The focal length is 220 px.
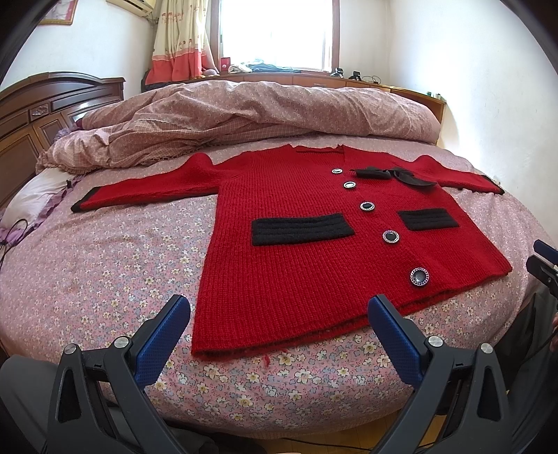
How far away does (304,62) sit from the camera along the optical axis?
80.99 inches

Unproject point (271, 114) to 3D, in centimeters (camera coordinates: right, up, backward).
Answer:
(-2.3, 33.2, -52.5)

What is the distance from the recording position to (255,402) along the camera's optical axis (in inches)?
4.71

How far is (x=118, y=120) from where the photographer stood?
0.654m

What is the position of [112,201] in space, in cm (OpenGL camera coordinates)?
(-32.1, 6.4, -31.5)

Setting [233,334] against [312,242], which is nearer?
[233,334]

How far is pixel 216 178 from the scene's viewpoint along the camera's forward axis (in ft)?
1.179

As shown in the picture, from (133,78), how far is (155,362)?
2.554m

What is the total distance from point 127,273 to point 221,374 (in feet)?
0.517

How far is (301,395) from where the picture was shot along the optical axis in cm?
12.5

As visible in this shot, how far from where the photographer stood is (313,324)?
6.31 inches

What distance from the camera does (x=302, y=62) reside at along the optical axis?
2059 mm

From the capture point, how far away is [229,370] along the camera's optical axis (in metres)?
0.137

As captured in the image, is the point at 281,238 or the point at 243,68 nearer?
the point at 281,238

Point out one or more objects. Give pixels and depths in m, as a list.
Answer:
- bed (105,265): 0.203 m

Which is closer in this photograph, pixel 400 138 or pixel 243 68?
pixel 400 138

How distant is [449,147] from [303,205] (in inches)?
83.50

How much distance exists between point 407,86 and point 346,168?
2.532 m
